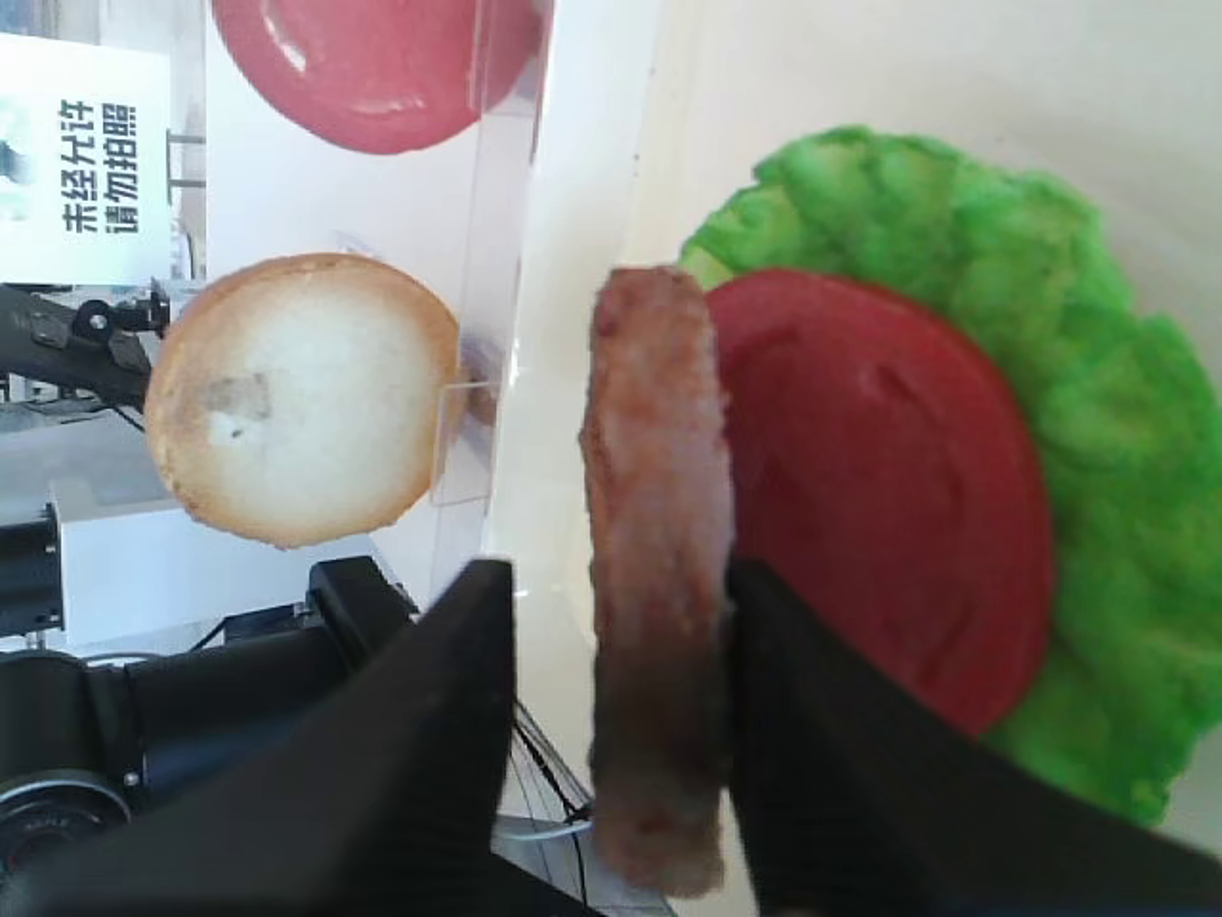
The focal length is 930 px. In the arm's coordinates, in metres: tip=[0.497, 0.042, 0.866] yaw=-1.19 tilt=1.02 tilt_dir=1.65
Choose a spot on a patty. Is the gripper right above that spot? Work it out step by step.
Patty: at (659, 575)
Where the gripper would land: (853, 569)
Gap right in the image ≈ 0.010 m, after correcting for the viewing angle (in raw pixels, the point is left of the landing spot)
Gap up in the image ≈ 0.008 m
Image right, in the arm's axes = (cos(yaw), sin(yaw)) = (cos(-1.19), sin(-1.19)) = (0.372, -0.928)
Image up, in the arm's axes = (-sin(yaw), cos(yaw)) = (0.928, 0.372)
Move = gap right × image right + gap up × image up = 0.010 × (0.372, -0.928) + 0.008 × (0.928, 0.372) = (0.011, -0.006) m
New position = tip + move = (0.497, 0.042) + (0.011, -0.006) = (0.508, 0.036) m
Length of the move = √(0.011² + (-0.006)²) = 0.013 m
Lined up (within 0.02 m)? 0.013 < 0.02, so yes
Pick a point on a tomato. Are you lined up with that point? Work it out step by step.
Tomato: at (879, 518)
Where the gripper would land: (853, 569)
Gap right in the image ≈ 0.005 m
Gap up in the image ≈ 0.009 m
Image right, in the arm's axes = (cos(yaw), sin(yaw)) = (cos(-1.19), sin(-1.19)) = (0.372, -0.928)
Image up, in the arm's axes = (-sin(yaw), cos(yaw)) = (0.928, 0.372)
Move = gap right × image right + gap up × image up = 0.005 × (0.372, -0.928) + 0.009 × (0.928, 0.372) = (0.010, -0.001) m
New position = tip + move = (0.497, 0.042) + (0.010, -0.001) = (0.507, 0.041) m
Length of the move = √(0.010² + (-0.001)²) = 0.010 m
Lined up (within 0.02 m)? 0.010 < 0.02, so yes
